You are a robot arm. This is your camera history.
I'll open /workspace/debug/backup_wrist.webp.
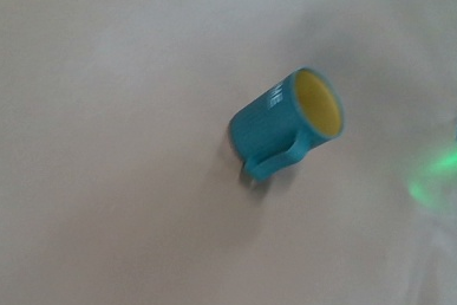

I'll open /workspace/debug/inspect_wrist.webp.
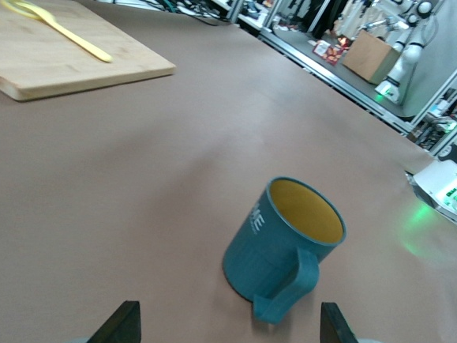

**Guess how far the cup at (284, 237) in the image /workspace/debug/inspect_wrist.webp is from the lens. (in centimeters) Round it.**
24cm

